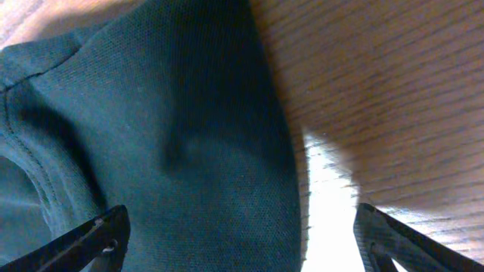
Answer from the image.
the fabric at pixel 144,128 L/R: left
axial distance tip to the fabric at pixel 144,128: 1.4 in
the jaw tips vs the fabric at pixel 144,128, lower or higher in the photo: lower
